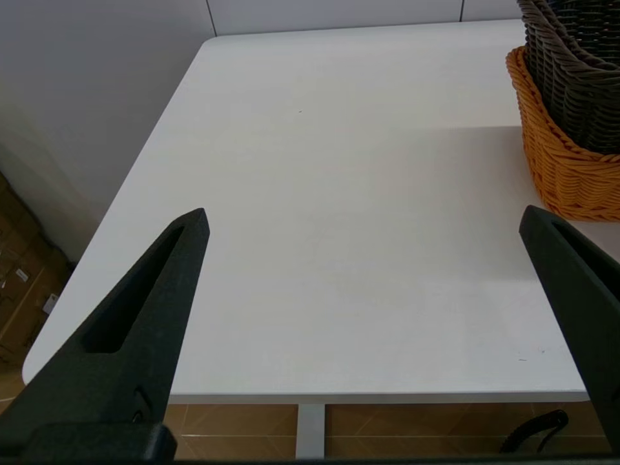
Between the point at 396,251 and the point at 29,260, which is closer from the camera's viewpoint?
the point at 396,251

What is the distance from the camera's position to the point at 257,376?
0.947 feet

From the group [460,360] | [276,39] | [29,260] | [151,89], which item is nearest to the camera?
[460,360]

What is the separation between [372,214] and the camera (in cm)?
38.5

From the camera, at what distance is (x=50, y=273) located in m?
1.154

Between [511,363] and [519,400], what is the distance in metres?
0.024

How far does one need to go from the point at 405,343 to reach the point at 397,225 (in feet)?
0.388

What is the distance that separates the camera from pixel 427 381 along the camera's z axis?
27.1 centimetres

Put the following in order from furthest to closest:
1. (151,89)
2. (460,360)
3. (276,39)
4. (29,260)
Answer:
(29,260) → (151,89) → (276,39) → (460,360)

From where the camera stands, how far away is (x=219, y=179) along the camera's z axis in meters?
0.442

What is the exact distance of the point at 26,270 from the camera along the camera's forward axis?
42.46 inches

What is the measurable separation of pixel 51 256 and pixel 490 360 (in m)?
1.200

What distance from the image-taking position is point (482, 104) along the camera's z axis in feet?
1.618

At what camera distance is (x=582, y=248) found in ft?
0.315

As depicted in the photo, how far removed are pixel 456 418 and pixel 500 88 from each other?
0.677 meters

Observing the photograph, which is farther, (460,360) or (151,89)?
(151,89)

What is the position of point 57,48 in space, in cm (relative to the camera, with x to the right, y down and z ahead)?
(-43.1, -31.6, 74.7)

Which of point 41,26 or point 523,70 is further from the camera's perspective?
point 41,26

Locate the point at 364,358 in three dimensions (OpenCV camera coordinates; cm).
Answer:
(3.8, 8.8, 28.7)

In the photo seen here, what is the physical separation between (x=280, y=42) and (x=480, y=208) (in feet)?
1.467

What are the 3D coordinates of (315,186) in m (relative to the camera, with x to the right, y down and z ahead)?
(0.006, -0.046, 0.421)

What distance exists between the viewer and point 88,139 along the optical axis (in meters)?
0.884

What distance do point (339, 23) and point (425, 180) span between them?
1.317ft
